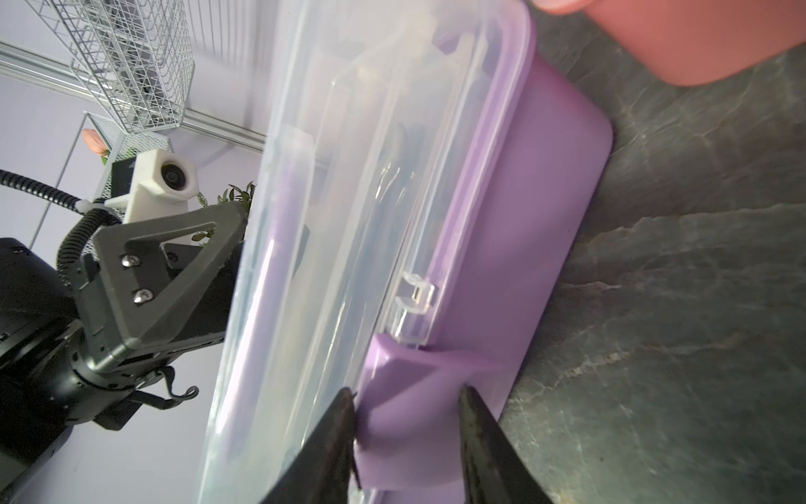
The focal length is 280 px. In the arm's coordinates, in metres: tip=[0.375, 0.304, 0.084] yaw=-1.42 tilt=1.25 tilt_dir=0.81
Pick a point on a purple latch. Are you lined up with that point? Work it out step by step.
Purple latch: at (415, 370)
Where the gripper would land if it went straight down: (541, 400)
Offset right in the picture ≈ 0.015 m, ignoring height (the point only appears left of the landing spot because of the viewpoint)
Offset up in the picture ≈ 0.011 m
Picture right, in the arm's axes = (cos(yaw), sin(yaw)) = (cos(-1.42), sin(-1.42)) = (0.150, -0.989)
Picture up, in the arm's axes = (-sin(yaw), cos(yaw)) = (0.989, 0.150)
Move = offset right × picture right + offset up × picture up = 0.015 × (0.150, -0.989) + 0.011 × (0.989, 0.150) = (0.013, -0.013) m
Goal = tip + move = (0.375, 0.304) + (0.013, -0.013) = (0.388, 0.291) m
Length of the move = √(0.013² + (-0.013)²) = 0.018 m
Lined up (within 0.02 m)? 0.018 < 0.02, so yes
